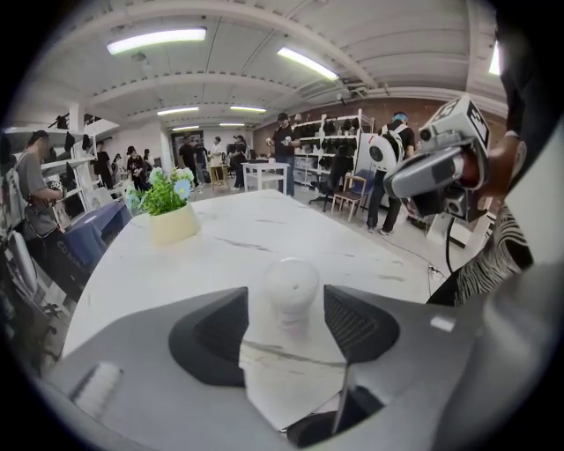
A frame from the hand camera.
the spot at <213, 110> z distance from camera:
3.69 meters
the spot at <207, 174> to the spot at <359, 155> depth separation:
2.05 meters
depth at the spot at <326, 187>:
2.28 meters
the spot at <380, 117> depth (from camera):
2.08 meters
